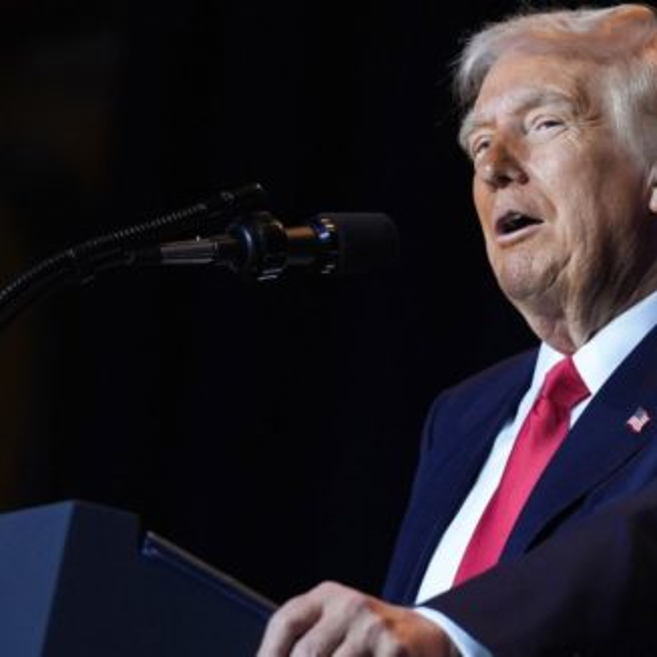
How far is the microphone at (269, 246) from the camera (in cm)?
633.9
